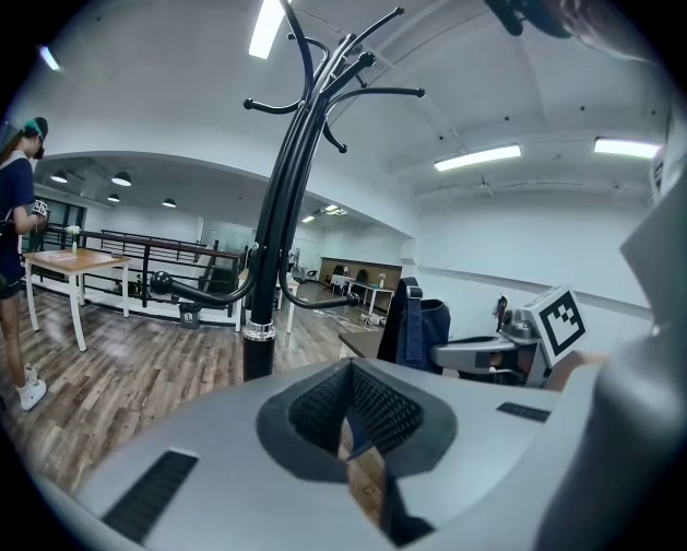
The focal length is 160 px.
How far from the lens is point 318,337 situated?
7.762 feet

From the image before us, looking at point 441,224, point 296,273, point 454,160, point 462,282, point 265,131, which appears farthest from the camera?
point 296,273

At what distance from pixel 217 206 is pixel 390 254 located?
5.132 m

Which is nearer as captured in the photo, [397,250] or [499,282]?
[499,282]

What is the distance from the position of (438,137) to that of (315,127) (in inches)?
111.81

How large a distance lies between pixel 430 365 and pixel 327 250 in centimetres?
549.9

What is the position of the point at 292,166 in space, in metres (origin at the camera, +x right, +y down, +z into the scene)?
(-0.076, -0.160, 0.211)

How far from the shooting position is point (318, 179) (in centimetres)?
241.6

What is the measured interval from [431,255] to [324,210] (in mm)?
3015

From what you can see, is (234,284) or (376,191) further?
(376,191)

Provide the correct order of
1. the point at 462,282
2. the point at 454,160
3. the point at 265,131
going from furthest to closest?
the point at 462,282 → the point at 265,131 → the point at 454,160

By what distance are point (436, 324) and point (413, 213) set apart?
12.904ft

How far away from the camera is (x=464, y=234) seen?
2730 millimetres

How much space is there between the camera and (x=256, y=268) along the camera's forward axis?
8.37 inches

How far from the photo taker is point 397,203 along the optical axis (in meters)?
3.238

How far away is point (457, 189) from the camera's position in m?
2.607

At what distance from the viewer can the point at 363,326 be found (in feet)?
10.618

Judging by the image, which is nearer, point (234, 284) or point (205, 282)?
point (234, 284)

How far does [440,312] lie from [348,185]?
2.976 m

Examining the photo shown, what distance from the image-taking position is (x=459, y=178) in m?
2.434

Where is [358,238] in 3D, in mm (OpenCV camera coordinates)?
(467, -1126, 4962)

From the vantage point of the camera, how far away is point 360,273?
4747 millimetres

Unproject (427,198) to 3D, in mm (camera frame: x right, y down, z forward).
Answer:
(1946, -1794, 3368)
